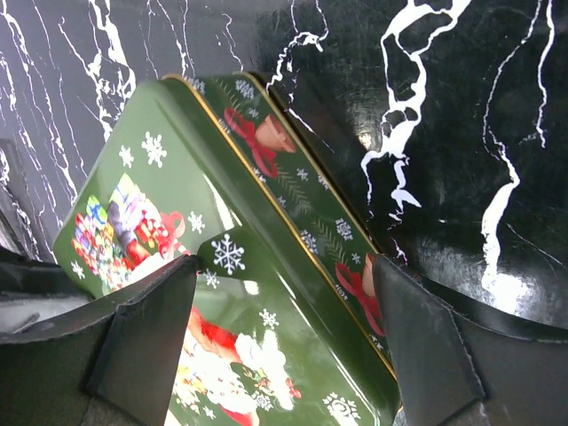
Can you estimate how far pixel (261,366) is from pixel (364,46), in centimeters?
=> 14.4 cm
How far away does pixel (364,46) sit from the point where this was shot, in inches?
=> 5.7 in
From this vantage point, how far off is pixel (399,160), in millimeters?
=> 152 mm
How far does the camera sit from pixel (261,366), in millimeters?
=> 152 mm
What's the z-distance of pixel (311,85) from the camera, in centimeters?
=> 16.3 cm
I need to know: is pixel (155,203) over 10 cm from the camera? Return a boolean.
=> true
